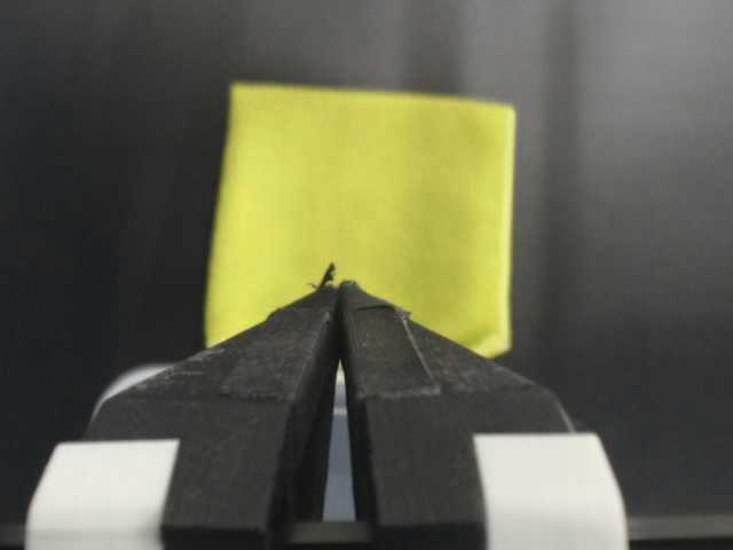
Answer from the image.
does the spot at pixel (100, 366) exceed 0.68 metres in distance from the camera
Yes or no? No.
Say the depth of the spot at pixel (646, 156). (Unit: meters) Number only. 0.400
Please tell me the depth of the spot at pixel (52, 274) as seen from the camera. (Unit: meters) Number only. 0.373
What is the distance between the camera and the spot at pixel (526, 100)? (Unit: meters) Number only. 0.404
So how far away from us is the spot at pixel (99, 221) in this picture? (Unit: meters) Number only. 0.380
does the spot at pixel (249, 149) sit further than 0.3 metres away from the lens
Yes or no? Yes.
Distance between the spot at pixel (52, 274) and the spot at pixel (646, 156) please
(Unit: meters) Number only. 0.324
